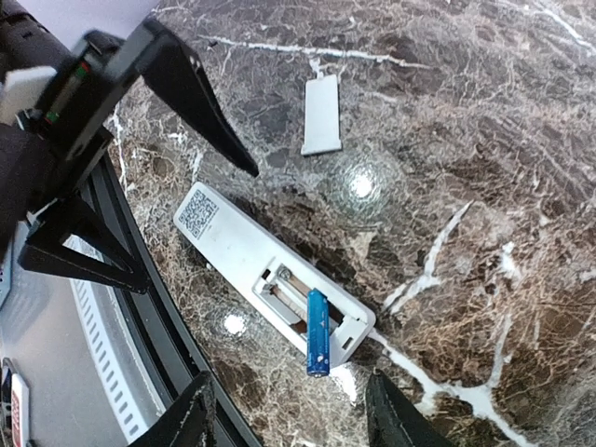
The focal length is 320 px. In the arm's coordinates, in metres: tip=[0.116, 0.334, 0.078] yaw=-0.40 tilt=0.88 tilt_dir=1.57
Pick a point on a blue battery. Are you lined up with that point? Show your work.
Blue battery: pixel (318, 325)
Where the gripper would land if it went straight down: (339, 368)
Offset right in the picture ≈ -0.008 m
Offset up in the picture ≈ 0.022 m
Picture right, in the arm's axes = (cos(yaw), sin(yaw)) = (cos(-0.40), sin(-0.40)) = (0.921, -0.389)
Picture up, in the arm's axes = (-sin(yaw), cos(yaw)) = (0.389, 0.921)
Move = offset right · picture right + offset up · picture up = -0.008 · (0.921, -0.389) + 0.022 · (0.389, 0.921) = (0.001, 0.023) m
New position = tip + move = (0.116, 0.334) + (0.001, 0.023) = (0.117, 0.357) m
Distance to move = √(0.001² + 0.023²) = 0.023 m
Lined up (within 0.02 m)? 0.023 ≥ 0.02, so no
